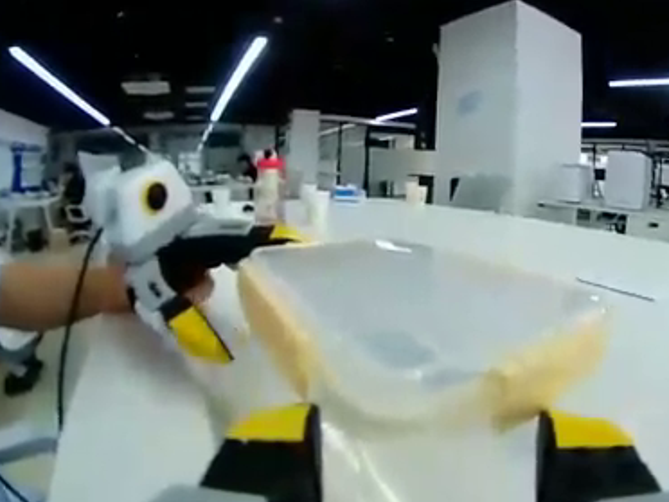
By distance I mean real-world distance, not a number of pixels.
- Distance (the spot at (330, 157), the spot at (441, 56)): 3452 mm
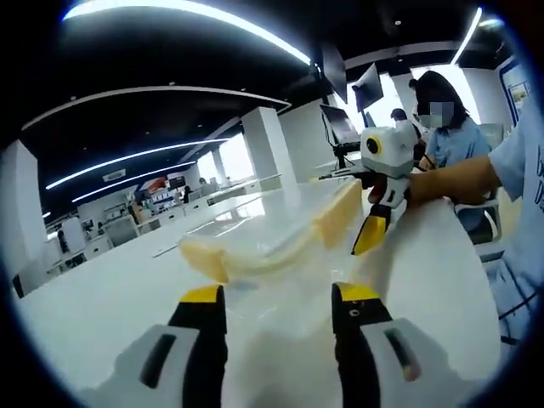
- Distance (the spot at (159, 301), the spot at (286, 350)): 185 mm
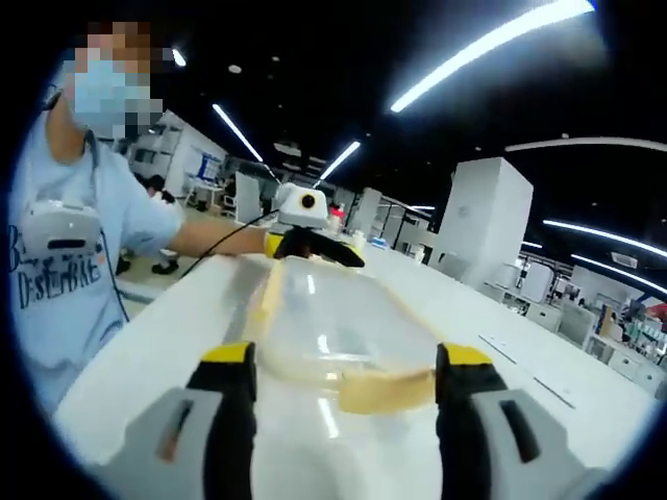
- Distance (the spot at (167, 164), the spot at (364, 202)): 5586 mm
